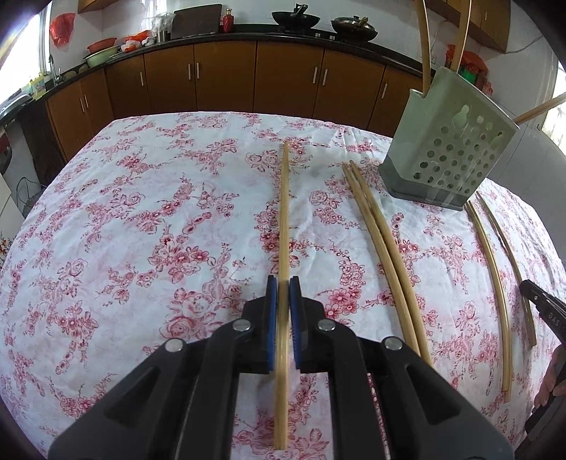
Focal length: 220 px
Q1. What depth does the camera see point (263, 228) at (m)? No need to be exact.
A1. 0.15

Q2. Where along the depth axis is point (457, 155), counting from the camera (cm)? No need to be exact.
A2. 15

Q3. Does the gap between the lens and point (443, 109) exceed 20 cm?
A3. no

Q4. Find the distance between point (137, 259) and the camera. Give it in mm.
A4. 124

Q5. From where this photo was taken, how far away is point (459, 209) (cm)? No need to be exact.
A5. 20

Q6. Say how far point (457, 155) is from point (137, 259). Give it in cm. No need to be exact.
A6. 29

